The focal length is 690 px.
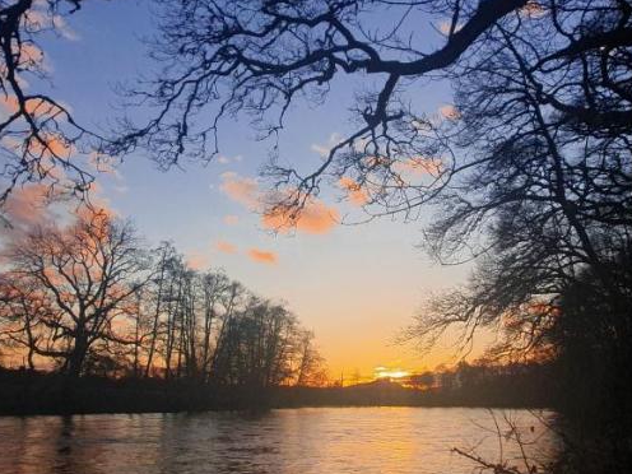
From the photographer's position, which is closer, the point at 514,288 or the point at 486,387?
the point at 486,387

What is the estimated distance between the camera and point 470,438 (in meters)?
17.6

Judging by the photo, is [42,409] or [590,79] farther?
[42,409]

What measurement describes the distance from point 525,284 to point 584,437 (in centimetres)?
1465

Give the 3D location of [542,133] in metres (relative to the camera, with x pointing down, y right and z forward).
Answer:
(-1.45, 3.16, 9.55)

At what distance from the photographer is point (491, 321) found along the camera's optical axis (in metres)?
19.9

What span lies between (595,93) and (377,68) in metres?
2.34

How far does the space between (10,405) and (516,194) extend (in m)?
22.4

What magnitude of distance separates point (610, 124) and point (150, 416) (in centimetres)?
2823

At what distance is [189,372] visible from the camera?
191ft

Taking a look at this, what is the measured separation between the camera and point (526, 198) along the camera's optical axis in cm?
1400

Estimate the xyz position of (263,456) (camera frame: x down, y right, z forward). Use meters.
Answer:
(4.18, -0.98, 13.18)

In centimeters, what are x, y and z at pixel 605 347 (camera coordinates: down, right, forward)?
(69, 183, 431)

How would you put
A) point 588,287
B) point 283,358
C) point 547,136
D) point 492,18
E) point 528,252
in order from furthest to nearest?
1. point 283,358
2. point 528,252
3. point 547,136
4. point 588,287
5. point 492,18

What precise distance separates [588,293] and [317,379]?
7030 centimetres

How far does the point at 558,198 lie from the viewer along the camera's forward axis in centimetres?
1211

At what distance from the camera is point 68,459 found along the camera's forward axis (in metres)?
11.9

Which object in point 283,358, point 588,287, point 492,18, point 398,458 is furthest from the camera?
point 283,358

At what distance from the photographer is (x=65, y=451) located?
520 inches

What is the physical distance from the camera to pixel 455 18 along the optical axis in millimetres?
5326

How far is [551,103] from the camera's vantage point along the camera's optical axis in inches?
284

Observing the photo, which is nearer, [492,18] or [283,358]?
[492,18]

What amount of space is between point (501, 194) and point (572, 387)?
9977mm
